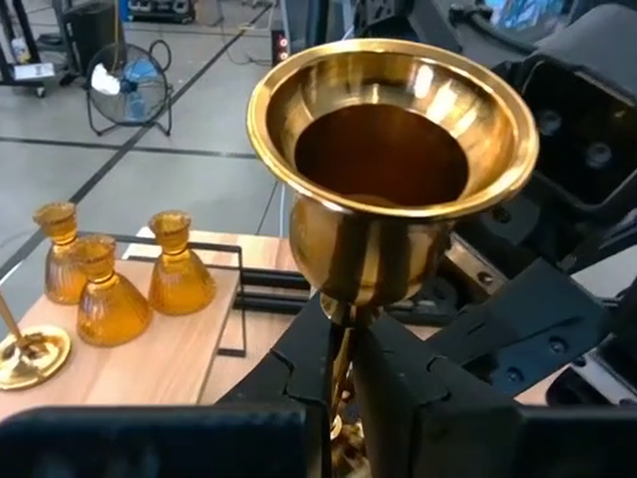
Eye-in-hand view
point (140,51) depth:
3112mm
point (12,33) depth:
3390mm
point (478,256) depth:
170mm
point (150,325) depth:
410mm
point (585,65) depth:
126mm
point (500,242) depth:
164mm
